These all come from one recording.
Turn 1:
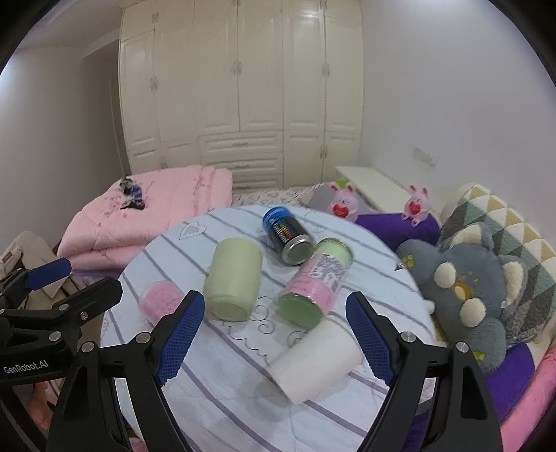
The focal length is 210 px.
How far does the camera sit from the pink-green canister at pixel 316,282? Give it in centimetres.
The pink-green canister at pixel 316,282 sits about 25.7 cm away.
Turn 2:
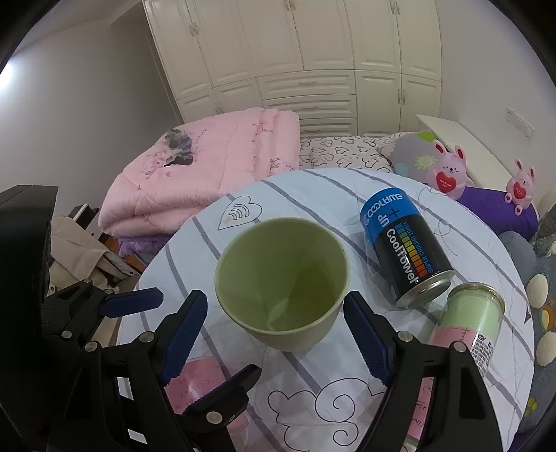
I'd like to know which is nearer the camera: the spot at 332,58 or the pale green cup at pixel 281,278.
Pretty sure it's the pale green cup at pixel 281,278.
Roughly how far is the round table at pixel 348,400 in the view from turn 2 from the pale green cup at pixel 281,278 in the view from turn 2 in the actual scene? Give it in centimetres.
About 12.4 cm apart.
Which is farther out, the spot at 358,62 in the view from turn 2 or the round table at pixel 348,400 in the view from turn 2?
The spot at 358,62 in the view from turn 2 is farther.
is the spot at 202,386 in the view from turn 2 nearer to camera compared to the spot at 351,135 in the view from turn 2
Yes
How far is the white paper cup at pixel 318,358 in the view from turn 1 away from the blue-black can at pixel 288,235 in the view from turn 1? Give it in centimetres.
My estimate is 21.2 cm.
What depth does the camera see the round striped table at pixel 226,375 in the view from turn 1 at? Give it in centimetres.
Estimated at 21.2 cm.
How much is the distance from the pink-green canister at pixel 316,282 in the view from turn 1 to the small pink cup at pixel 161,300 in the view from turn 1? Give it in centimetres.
Roughly 19.8 cm.
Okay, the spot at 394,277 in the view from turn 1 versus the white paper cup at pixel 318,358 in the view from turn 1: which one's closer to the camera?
The white paper cup at pixel 318,358 in the view from turn 1 is closest.
